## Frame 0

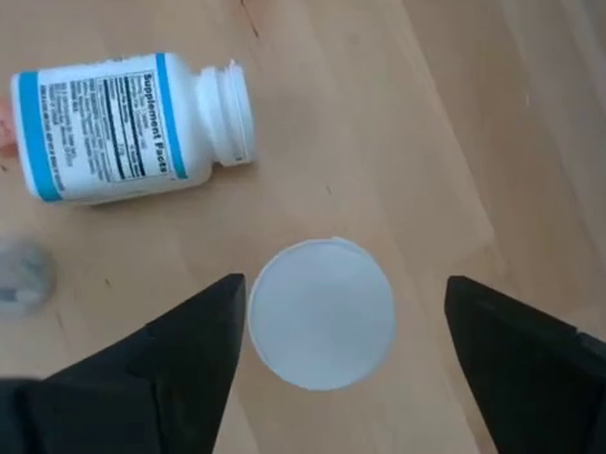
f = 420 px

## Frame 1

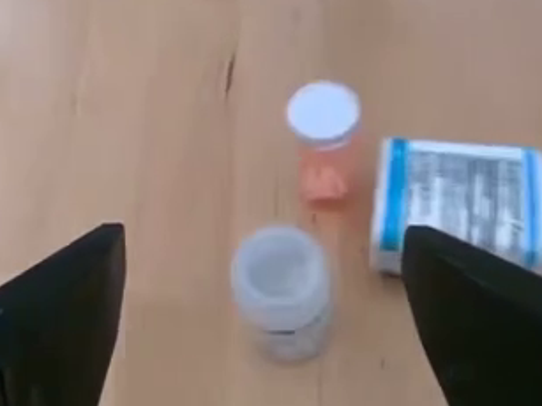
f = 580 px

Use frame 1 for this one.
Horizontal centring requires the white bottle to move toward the left.
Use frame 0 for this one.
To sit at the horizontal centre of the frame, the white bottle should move right.
